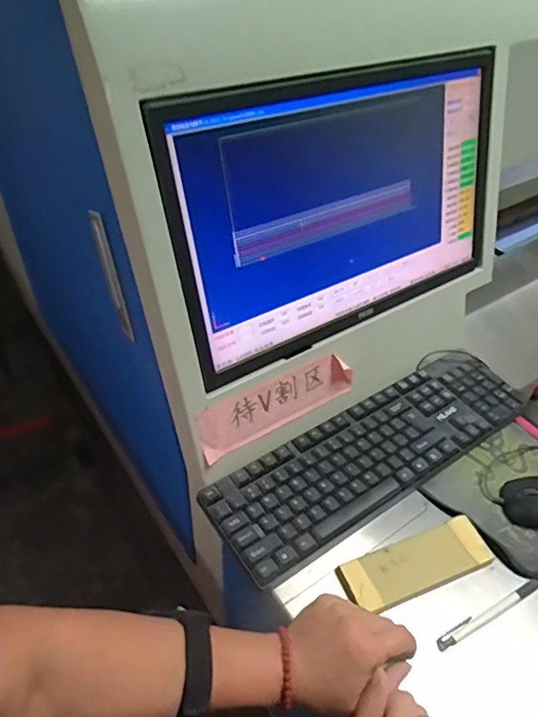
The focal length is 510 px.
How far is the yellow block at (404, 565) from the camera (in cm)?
50.9
